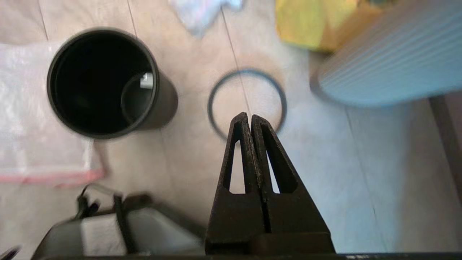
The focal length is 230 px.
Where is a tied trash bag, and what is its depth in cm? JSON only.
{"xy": [48, 156], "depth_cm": 73.7}
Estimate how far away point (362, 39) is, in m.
0.443
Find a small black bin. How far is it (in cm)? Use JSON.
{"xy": [113, 96], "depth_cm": 73.6}
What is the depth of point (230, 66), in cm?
77.1
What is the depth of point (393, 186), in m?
0.749
